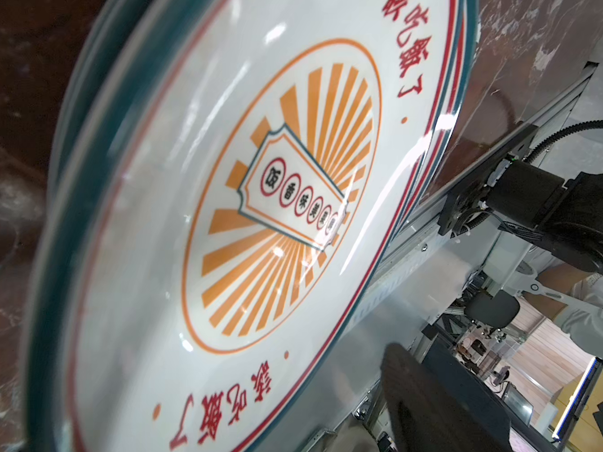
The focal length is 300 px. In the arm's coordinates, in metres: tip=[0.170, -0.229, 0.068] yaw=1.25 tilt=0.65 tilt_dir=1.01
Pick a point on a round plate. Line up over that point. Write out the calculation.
Round plate: pixel (261, 143)
Where the gripper would land: (222, 306)
Error right in the picture ≈ 0.020 m
Error up in the picture ≈ 0.053 m
Picture right, in the arm's axes = (cos(yaw), sin(yaw)) = (cos(1.25), sin(1.25)) = (0.315, 0.949)
Picture up, in the arm's axes = (-sin(yaw), cos(yaw)) = (-0.949, 0.315)
Move = error right × picture right + error up × picture up = 0.020 × (0.315, 0.949) + 0.053 × (-0.949, 0.315) = (-0.044, 0.036) m
Target = tip + move = (0.170, -0.229) + (-0.044, 0.036) = (0.126, -0.193) m
Distance to move = √((-0.044)² + 0.036²) = 0.057 m
Already lined up (within 0.02 m)? 0.057 ≥ 0.02, so no
